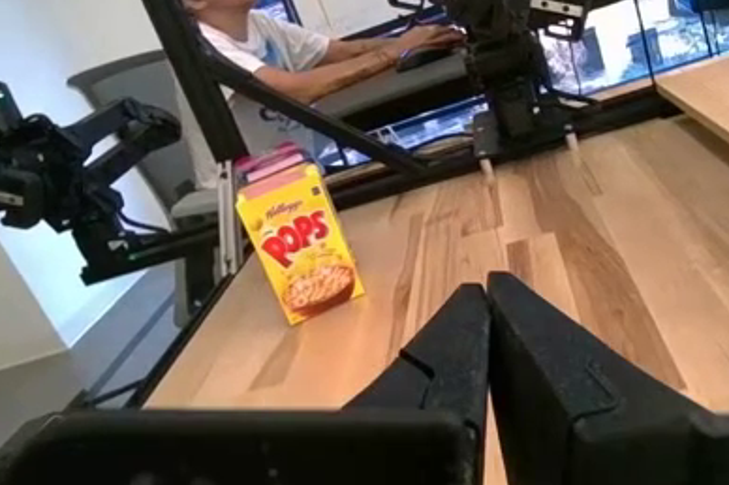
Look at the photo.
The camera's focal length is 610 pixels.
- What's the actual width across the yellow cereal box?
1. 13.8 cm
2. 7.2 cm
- 2
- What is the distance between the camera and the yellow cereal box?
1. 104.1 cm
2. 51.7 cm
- 2
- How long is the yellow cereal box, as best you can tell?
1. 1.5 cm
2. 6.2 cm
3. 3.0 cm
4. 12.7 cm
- 4
